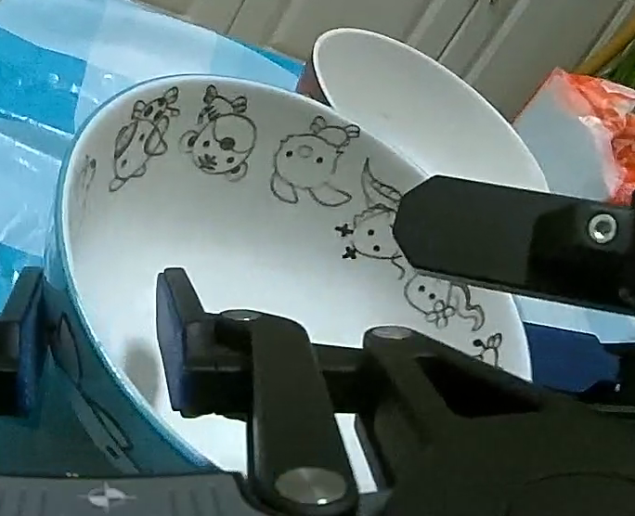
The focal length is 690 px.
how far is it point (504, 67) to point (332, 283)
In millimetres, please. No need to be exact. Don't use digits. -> one thousand one hundred thirty-five millimetres
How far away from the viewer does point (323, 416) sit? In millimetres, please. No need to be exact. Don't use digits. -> eighty-one millimetres
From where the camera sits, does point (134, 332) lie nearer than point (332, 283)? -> yes
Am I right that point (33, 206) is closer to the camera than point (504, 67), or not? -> yes
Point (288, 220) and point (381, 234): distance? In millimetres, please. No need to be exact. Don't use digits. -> twenty-seven millimetres
